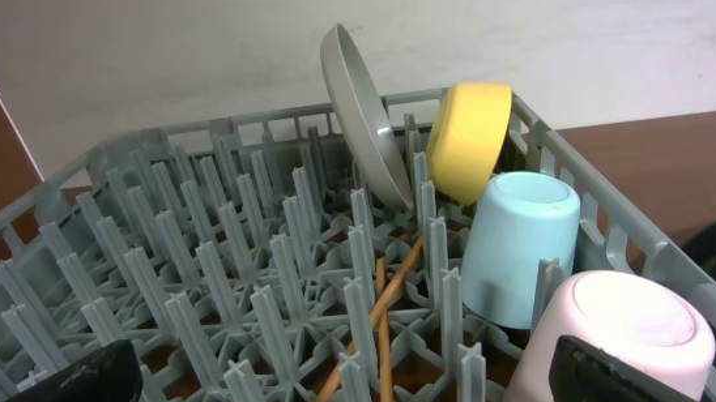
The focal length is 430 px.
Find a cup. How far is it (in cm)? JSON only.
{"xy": [525, 223], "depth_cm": 24.9}
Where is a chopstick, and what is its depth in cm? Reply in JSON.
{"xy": [380, 308], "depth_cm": 29.7}
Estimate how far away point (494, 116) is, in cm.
34.4
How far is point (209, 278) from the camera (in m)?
0.30
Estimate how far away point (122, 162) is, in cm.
53.5
